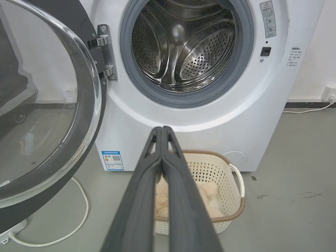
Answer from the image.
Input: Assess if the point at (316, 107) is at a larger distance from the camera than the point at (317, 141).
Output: yes
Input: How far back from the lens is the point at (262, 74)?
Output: 18.2 inches
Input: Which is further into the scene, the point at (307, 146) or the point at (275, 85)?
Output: the point at (307, 146)
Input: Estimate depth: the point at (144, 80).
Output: 19.3 inches
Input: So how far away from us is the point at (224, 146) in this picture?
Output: 23.6 inches
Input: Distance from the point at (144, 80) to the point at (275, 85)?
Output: 14.2 inches
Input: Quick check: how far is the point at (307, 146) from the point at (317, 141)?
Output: 3.0 inches
